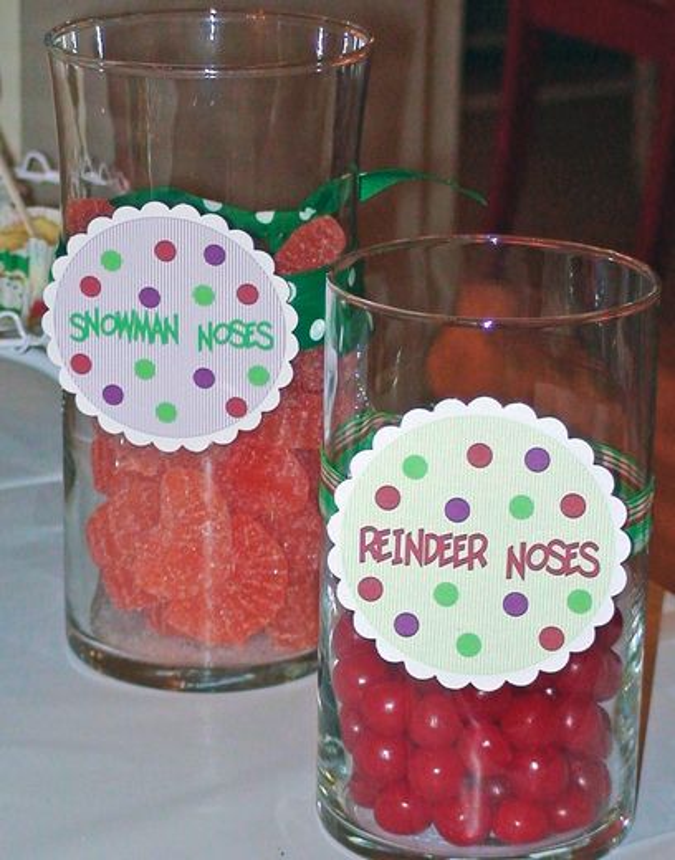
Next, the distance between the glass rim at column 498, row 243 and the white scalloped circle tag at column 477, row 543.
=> 10.1 centimetres
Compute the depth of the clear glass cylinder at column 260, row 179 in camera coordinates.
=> 77.8 centimetres
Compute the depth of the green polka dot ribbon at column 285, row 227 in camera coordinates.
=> 77.7 centimetres
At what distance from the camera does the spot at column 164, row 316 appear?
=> 77.0 centimetres
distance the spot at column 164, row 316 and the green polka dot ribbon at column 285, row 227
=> 4.4 centimetres
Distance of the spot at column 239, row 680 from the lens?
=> 80.1 centimetres
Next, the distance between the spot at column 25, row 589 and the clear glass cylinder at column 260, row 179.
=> 17.8 centimetres
